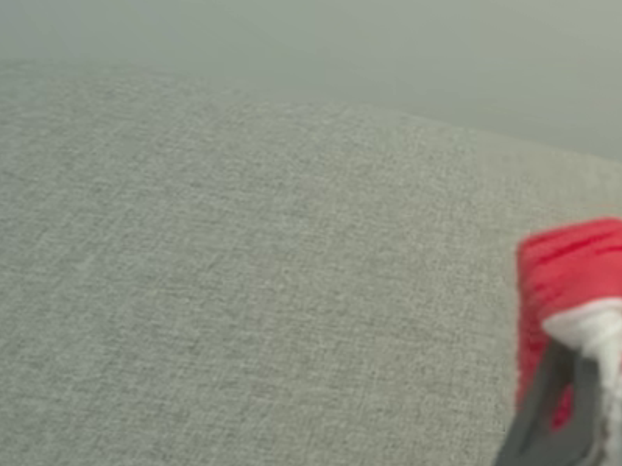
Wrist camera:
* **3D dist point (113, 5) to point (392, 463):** 58.1 cm.
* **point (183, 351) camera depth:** 22.6 cm.
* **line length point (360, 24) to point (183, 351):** 45.9 cm.
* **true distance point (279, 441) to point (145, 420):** 3.3 cm.
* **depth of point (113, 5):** 69.5 cm.
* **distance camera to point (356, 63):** 65.6 cm.
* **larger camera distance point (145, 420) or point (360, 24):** Point (360, 24).
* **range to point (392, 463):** 19.0 cm.
